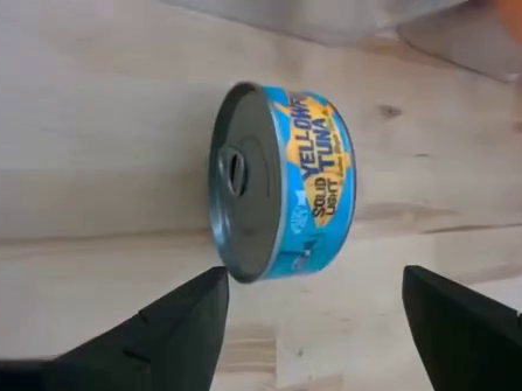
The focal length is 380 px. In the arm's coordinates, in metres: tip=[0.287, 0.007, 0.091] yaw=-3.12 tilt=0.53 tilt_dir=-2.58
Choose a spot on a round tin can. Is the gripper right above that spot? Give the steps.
Round tin can: at (283, 173)
Going straight down, the gripper lands at: (272, 258)
Error right in the image: about -0.001 m
Error up in the image: about 0.031 m
Image right, in the arm's axes = (cos(yaw), sin(yaw)) = (cos(-3.12), sin(-3.12)) = (-1.000, -0.022)
Image up, in the arm's axes = (-sin(yaw), cos(yaw)) = (0.022, -1.000)
Move = error right * image right + error up * image up = -0.001 * (-1.000, -0.022) + 0.031 * (0.022, -1.000) = (0.002, -0.031) m
New position = tip + move = (0.287, 0.007) + (0.002, -0.031) = (0.289, -0.024) m
Length of the move = sqrt(0.002^2 + (-0.031)^2) = 0.031 m
Lined up (within 0.02 m)? 0.031 >= 0.02, so no
